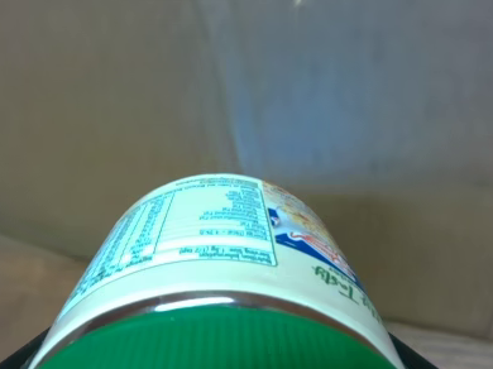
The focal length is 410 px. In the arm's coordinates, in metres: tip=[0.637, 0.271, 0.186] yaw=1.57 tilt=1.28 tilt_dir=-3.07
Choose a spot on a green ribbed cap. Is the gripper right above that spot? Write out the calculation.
Green ribbed cap: pixel (219, 365)
Spot straight below the gripper: (222, 348)
Error right in the picture ≈ 0.008 m
Error up in the picture ≈ -0.021 m
Picture right, in the arm's axes = (cos(yaw), sin(yaw)) = (cos(1.57), sin(1.57)) = (0.001, 1.000)
Picture up, in the arm's axes = (-sin(yaw), cos(yaw)) = (-1.000, 0.001)
Move = error right × picture right + error up × picture up = 0.008 × (0.001, 1.000) + (-0.021) × (-1.000, 0.001) = (0.021, 0.008) m
Target = tip + move = (0.637, 0.271) + (0.021, 0.008) = (0.658, 0.279) m
Length of the move = √(0.021² + 0.008²) = 0.022 m
Lined up (within 0.02 m)? 0.022 ≥ 0.02, so no
